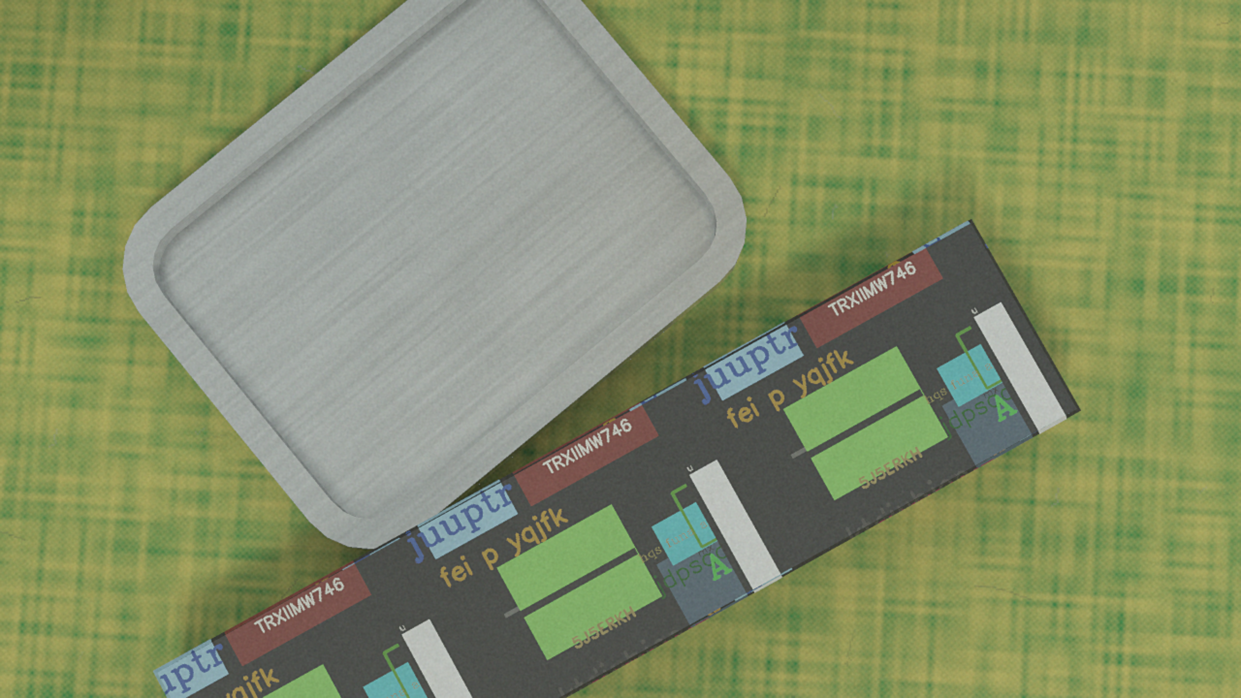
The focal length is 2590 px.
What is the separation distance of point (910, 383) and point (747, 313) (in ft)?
0.17

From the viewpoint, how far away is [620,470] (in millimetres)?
553

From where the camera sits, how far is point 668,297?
1.906ft

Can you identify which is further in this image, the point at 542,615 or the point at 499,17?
the point at 499,17

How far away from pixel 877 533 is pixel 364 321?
126 millimetres

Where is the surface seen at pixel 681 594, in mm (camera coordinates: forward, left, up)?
(550, -13, -52)

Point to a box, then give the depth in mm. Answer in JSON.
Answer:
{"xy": [670, 501], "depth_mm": 552}

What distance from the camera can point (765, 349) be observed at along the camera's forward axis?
555 mm

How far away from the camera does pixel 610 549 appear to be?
0.55 metres

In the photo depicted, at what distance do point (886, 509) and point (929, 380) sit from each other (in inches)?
1.14

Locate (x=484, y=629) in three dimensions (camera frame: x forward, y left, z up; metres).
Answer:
(0.549, 0.029, -0.059)

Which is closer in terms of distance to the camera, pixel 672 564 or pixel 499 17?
pixel 672 564

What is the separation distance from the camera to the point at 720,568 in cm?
55.1

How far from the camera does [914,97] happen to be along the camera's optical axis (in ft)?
1.96

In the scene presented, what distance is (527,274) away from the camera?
0.59 m

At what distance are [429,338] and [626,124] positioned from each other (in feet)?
0.22

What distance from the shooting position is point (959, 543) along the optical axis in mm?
587
